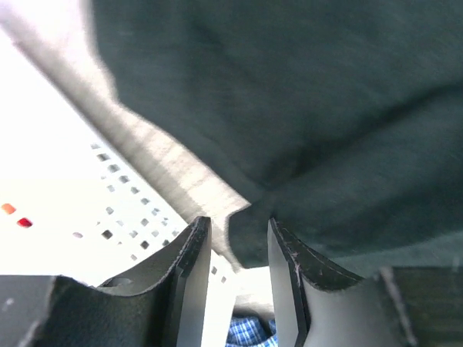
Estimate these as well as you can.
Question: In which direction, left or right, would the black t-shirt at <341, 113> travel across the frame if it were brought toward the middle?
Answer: Left.

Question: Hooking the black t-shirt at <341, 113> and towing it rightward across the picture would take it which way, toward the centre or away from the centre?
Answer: Away from the centre.

